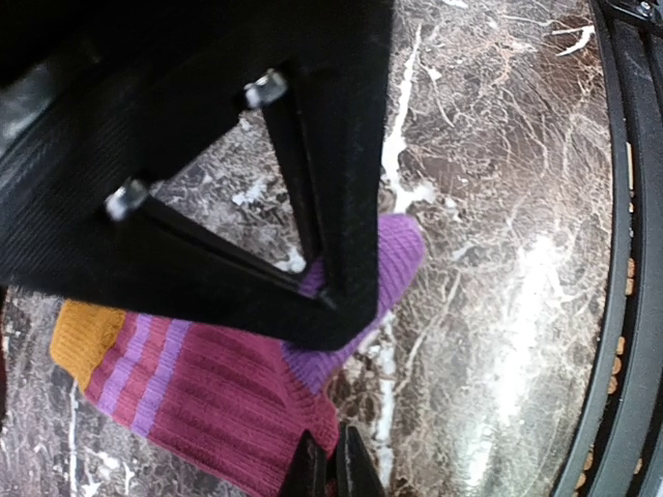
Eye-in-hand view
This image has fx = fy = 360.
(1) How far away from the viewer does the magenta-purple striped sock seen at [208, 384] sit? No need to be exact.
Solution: 0.14 m.
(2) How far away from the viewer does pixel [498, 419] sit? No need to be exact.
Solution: 0.11 m.
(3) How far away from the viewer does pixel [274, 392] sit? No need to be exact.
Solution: 0.13 m.
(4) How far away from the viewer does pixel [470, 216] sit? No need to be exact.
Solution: 0.14 m.
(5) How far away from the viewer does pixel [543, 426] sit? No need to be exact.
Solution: 0.11 m.
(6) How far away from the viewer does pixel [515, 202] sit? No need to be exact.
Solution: 0.14 m.
